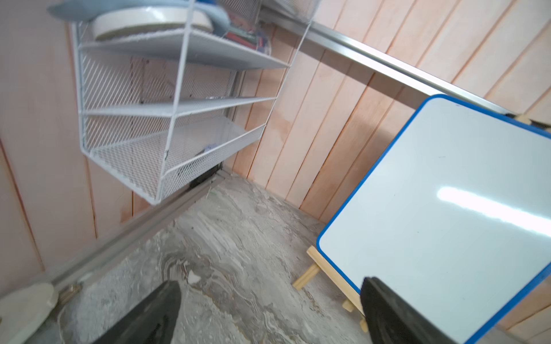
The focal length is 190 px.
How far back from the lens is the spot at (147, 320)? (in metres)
0.071
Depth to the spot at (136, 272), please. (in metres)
0.279
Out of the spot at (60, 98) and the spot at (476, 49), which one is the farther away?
spot at (476, 49)
